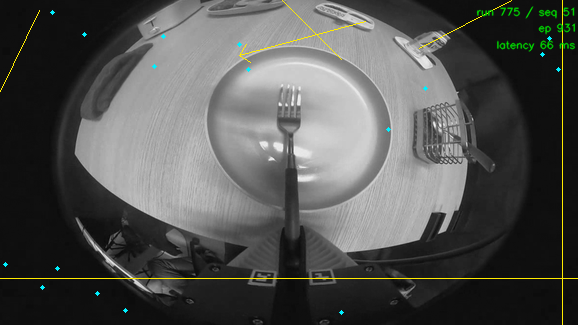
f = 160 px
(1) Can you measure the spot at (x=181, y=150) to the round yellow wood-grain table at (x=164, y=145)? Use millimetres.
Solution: Around 29mm.
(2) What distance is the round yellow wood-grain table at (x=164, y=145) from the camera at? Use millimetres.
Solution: Close to 148mm.
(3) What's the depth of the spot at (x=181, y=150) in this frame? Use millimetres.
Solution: The spot at (x=181, y=150) sits about 152mm away.
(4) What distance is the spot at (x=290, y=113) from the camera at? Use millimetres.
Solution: Somewhere near 163mm.
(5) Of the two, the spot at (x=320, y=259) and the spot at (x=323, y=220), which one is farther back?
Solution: The spot at (x=323, y=220) is deeper.
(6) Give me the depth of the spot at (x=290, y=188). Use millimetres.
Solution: The spot at (x=290, y=188) sits about 132mm away.
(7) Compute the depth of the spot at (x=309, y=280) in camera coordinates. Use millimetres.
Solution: That's 57mm.
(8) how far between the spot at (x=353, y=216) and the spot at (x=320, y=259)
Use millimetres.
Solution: They're about 121mm apart.
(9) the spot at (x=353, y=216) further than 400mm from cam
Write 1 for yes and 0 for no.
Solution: 0
